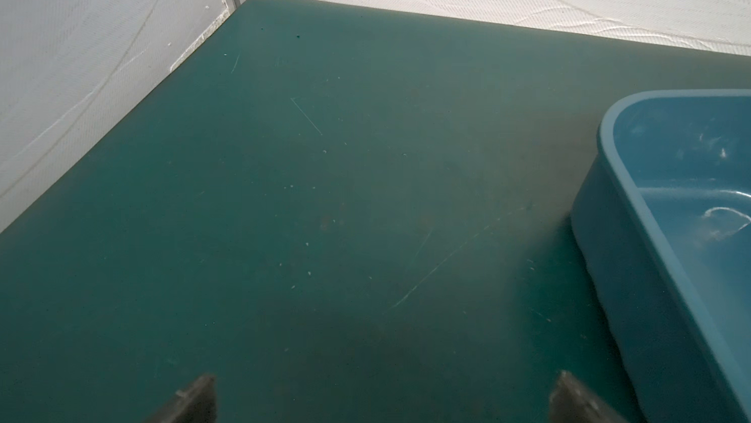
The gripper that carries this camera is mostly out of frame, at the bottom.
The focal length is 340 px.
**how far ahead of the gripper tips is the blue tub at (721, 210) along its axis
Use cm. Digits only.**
12.0

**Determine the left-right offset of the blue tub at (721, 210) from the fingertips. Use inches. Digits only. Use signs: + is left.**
-8.4

